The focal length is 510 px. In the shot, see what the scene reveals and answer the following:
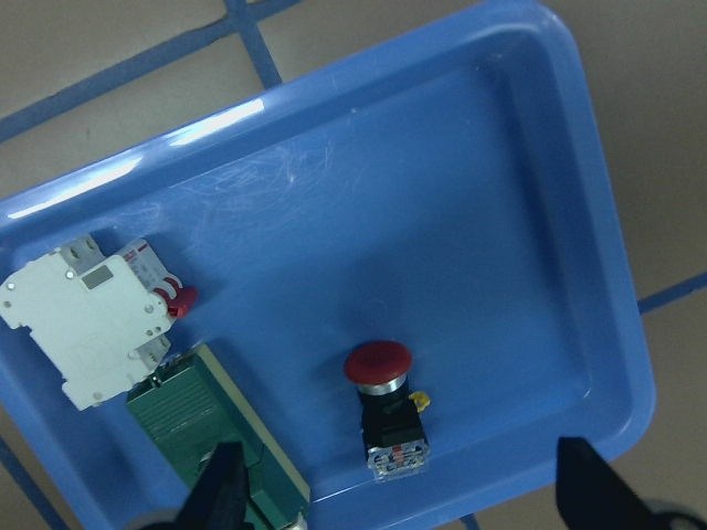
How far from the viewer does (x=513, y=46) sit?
0.248m

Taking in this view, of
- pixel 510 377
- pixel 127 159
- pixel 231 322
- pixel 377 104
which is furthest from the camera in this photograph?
pixel 510 377

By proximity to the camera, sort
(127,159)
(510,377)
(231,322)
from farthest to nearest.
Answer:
(510,377) > (231,322) > (127,159)

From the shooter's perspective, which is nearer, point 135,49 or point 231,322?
point 135,49

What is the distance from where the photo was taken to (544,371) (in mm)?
320

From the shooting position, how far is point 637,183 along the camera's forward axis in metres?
0.293

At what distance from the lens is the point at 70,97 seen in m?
0.255

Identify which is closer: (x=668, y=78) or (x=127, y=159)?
(x=127, y=159)

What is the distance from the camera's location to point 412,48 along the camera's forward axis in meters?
0.234

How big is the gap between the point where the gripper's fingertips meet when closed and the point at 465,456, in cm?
18.7

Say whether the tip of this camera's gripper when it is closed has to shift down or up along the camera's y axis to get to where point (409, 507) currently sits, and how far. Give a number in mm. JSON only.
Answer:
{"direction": "down", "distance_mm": 90}

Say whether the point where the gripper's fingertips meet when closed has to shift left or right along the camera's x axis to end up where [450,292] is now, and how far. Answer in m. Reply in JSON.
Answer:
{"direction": "right", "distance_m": 0.042}

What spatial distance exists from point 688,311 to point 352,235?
21.7 centimetres

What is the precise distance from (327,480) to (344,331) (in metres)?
0.104

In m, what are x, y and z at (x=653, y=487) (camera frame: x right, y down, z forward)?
(0.207, 0.154, 0.356)

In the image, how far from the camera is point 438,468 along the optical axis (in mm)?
326

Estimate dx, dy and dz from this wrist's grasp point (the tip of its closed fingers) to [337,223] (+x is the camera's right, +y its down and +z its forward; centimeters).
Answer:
(-2.3, -8.2, 12.3)

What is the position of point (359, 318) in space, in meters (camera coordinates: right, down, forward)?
(0.002, 0.030, 0.300)

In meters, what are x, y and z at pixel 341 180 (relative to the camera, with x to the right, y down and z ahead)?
(-0.008, -0.047, 0.277)

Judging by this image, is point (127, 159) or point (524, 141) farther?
point (524, 141)

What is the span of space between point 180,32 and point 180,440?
210 millimetres

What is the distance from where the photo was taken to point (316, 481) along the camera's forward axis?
329 millimetres

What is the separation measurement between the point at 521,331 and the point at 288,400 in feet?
0.483

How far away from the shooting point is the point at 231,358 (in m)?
0.299

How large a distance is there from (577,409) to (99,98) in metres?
0.328

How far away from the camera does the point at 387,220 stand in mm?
285

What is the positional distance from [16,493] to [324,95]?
0.302 metres
